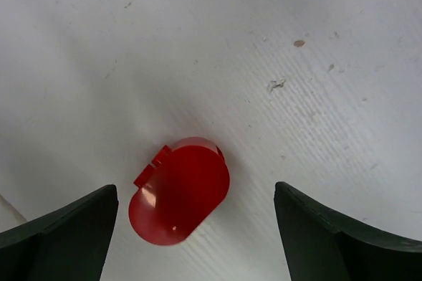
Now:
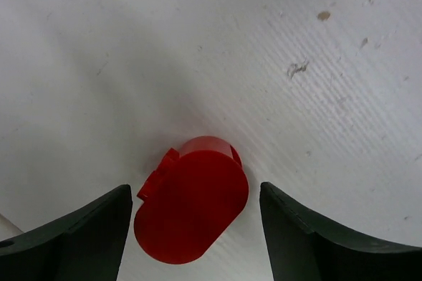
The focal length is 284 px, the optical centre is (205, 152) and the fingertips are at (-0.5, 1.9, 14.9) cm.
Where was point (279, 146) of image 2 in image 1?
[258, 149]
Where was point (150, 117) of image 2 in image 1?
[148, 117]
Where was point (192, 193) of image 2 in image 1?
[182, 182]
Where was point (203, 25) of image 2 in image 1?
[199, 43]
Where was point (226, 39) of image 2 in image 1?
[218, 55]
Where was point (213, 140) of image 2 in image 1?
[202, 140]
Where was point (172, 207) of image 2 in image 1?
[163, 194]
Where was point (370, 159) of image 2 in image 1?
[335, 166]
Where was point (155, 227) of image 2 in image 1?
[148, 211]
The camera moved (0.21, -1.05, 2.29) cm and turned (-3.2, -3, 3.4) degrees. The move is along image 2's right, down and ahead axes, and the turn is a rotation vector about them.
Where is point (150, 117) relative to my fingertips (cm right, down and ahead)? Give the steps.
Match in image 1: (148, 117)
Lens distortion: small
Without the rotation = (148, 117) rotated by (3.2, 3, -3.4) degrees = (160, 104)
Disparity in y = 104 − 117 = -13 px
Pixels from centre = 104 − 152 = -48 px
Depth = (focal length × move down − pixels from centre × move ahead) ÷ disparity = (284 × (-1.05) − (-48) × 2.29) ÷ (-13) = (-298.2 − (-109.92)) ÷ (-13) = -188.28 ÷ (-13) = 14.5 cm
Right of the camera = (x − centre x) × depth ÷ focal length = (150 − 205) × 14.5 ÷ 284 = -2.8 cm
Down from the camera = (y − centre y) × depth ÷ focal length = (117 − 152) × 14.5 ÷ 284 = -1.8 cm
From the fingertips = (right, down, depth) − fingertips = (-2.8, -1.8, 14.5) − (-0.5, 1.9, 14.9) = (-2.3, -3.7, -0.4) cm
Between the fingers? no
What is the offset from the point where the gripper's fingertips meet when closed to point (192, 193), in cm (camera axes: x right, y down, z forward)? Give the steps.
Match in image 1: (182, 182)
Lens distortion: small
Without the rotation = (182, 182) rotated by (3.2, 3, -3.4) degrees = (198, 167)
Disparity in y = 167 − 193 = -26 px
Pixels from centre = 167 − 152 = 15 px
Depth = (focal length × move down − pixels from centre × move ahead) ÷ disparity = (284 × (-1.05) − 15 × 2.29) ÷ (-26) = (-298.2 − 34.35) ÷ (-26) = -332.55 ÷ (-26) = 12.8 cm
Right of the camera = (x − centre x) × depth ÷ focal length = (192 − 205) × 12.8 ÷ 284 = -0.6 cm
Down from the camera = (y − centre y) × depth ÷ focal length = (193 − 152) × 12.8 ÷ 284 = 1.8 cm
From the fingertips = (right, down, depth) − fingertips = (-0.6, 1.8, 12.8) − (-0.5, 1.9, 14.9) = (-0.1, -0.1, -2.1) cm
Between the fingers? maybe
